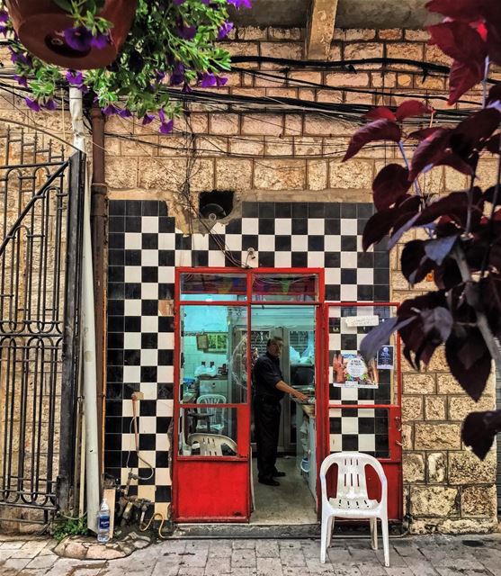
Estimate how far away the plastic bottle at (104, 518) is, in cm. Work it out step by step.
Edges: (104, 498), (103, 542)
Real size ≈ 37.9 cm
Size in pixels = √((104 − 103)² + (542 − 498)²) = 44 px
Focal length ≈ 520 px
Depth = focal length × real size ÷ size in pixels = 520 × 37.9 ÷ 44 = 447.9 cm
